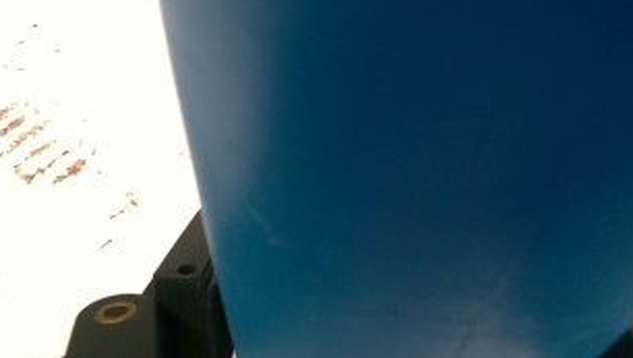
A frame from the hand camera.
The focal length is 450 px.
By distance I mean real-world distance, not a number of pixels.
Query: how far between the spot at (x=449, y=288) and the spot at (x=58, y=272)
Result: I'd say 16 cm.
Query: how far between the spot at (x=5, y=170) and the blue bottle @ (x=458, y=164)
Result: I'd say 21 cm.
Query: how far between the spot at (x=437, y=116) and the spot at (x=121, y=166)
Result: I'd say 19 cm.
Query: how far between the spot at (x=114, y=193) and the spot at (x=15, y=299)
Result: I'd say 5 cm.
